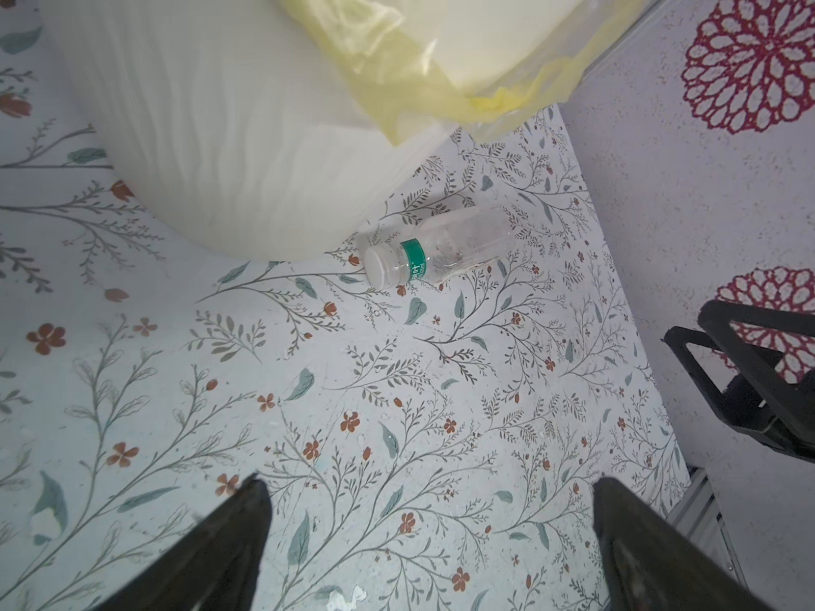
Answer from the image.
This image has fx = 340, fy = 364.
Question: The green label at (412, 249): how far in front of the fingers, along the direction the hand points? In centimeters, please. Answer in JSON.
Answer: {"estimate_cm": 25.2}

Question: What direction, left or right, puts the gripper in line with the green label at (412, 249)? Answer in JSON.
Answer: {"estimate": "left"}

